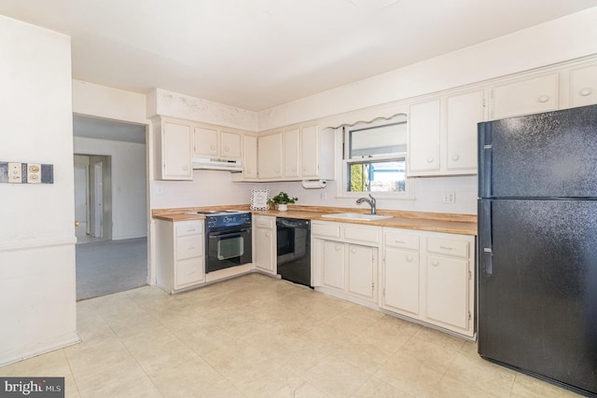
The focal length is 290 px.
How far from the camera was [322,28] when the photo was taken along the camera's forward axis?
2256 millimetres

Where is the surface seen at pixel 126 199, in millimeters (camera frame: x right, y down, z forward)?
(-4411, 0, 7305)

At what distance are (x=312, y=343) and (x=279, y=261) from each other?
1.62m

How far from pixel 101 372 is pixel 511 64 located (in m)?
3.88

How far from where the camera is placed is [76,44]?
2.45 m

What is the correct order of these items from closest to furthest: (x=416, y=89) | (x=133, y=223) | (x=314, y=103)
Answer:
(x=416, y=89) → (x=314, y=103) → (x=133, y=223)

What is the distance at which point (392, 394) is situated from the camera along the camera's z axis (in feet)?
5.74

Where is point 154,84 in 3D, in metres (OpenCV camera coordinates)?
(-1.70, -1.35, 3.37)

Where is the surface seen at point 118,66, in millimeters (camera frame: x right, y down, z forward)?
(-1818, -1334, 2871)

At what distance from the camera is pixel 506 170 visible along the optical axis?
1.91 metres

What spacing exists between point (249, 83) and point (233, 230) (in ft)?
6.24

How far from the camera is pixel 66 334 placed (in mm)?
2328

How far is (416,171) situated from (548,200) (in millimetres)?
1198

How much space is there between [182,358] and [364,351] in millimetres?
1379

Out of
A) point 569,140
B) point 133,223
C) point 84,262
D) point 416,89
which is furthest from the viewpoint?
point 133,223

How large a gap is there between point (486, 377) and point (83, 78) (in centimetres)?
462

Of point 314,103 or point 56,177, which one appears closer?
point 56,177

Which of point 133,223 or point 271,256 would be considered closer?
point 271,256

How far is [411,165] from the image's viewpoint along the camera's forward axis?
2.91 metres

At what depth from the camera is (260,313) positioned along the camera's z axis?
288 centimetres

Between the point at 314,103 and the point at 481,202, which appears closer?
the point at 481,202

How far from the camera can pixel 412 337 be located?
7.91 ft

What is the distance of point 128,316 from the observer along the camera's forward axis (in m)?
2.84
